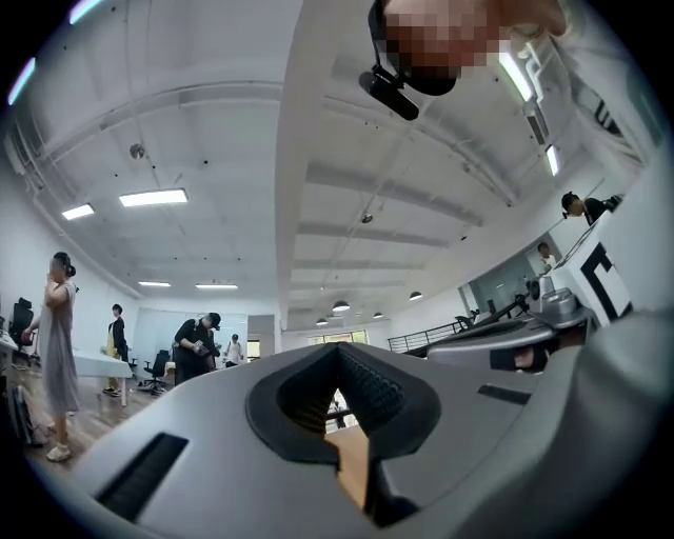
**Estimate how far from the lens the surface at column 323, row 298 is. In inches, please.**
298.6

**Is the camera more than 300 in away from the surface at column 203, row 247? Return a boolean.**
false

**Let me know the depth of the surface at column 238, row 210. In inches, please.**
116.6

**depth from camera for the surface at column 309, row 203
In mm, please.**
3234

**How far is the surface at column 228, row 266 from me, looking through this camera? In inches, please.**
184.7

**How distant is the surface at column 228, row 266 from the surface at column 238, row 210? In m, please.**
2.597

